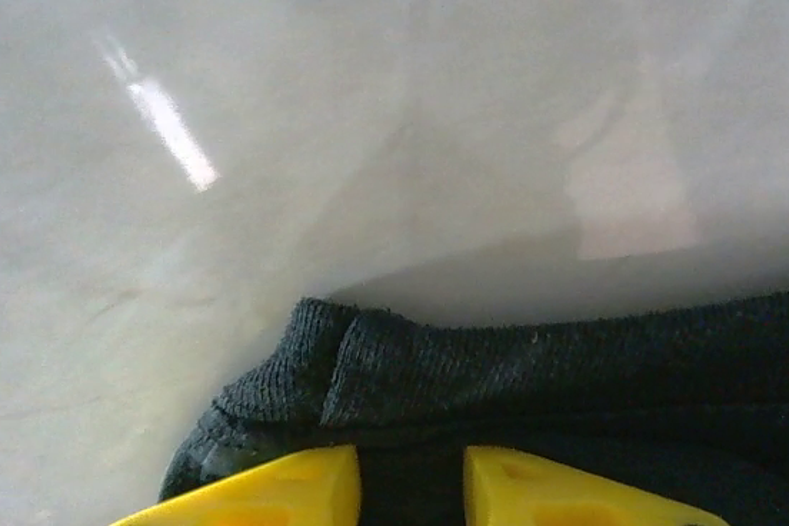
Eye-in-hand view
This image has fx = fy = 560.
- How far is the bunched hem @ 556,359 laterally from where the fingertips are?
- 2.1 centimetres to the right
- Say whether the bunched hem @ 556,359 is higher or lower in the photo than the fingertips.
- higher
